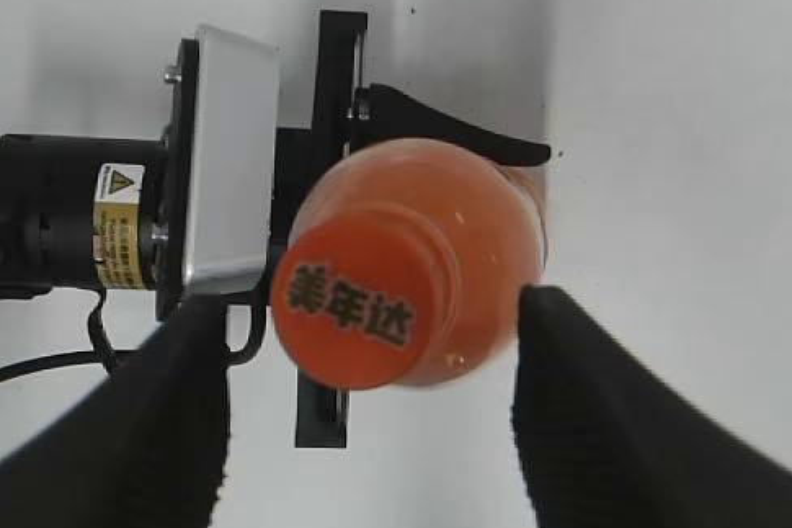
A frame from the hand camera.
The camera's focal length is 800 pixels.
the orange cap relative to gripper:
left: 0.003 m, then up: 0.005 m, then forward: 0.011 m
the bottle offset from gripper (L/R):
right: 0.008 m
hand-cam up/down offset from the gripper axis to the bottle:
up: 0.010 m
